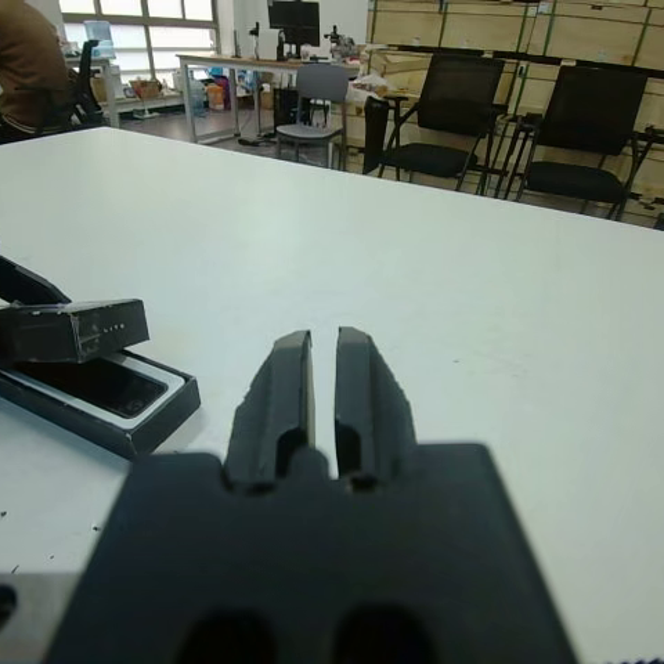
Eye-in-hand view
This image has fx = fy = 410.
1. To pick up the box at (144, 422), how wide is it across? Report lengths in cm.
about 4.6 centimetres
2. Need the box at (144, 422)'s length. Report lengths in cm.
about 9.6 centimetres
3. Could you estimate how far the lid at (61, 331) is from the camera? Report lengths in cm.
about 20.6 centimetres
